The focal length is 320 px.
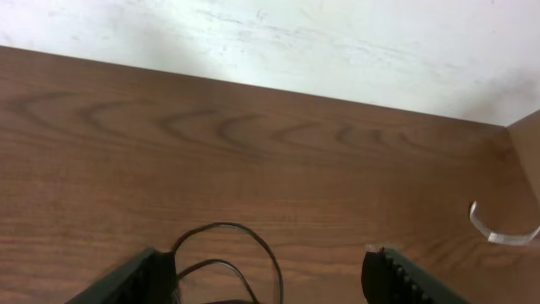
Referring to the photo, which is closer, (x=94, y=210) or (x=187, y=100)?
(x=94, y=210)

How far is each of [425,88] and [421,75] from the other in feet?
0.182

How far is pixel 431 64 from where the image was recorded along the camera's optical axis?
60.3cm

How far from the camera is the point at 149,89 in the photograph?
534 mm

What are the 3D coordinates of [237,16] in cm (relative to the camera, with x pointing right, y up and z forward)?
(-4.7, 19.8, 46.7)

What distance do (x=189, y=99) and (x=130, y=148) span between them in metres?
0.132

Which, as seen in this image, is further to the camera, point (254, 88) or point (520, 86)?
point (520, 86)

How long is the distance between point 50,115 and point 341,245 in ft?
1.614

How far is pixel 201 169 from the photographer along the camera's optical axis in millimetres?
506

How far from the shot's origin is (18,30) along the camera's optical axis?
1.499 feet

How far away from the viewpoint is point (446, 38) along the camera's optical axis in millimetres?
543

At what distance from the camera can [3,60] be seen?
0.469 meters

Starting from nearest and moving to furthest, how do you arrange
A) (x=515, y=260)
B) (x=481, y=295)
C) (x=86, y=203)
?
(x=86, y=203) < (x=481, y=295) < (x=515, y=260)

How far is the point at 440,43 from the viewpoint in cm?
55.2

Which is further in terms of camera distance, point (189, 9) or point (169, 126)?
point (169, 126)

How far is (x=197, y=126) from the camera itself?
53.6 cm

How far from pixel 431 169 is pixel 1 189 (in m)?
0.752

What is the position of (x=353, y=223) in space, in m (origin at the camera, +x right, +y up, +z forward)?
(0.148, -0.127, 0.564)

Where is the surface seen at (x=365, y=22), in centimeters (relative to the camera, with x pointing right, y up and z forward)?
(14.9, 20.2, 49.6)

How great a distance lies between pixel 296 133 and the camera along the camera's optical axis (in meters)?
0.605

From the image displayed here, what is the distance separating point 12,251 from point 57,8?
0.317 m

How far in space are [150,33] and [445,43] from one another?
492 millimetres

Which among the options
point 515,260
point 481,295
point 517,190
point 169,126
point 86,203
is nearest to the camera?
point 86,203
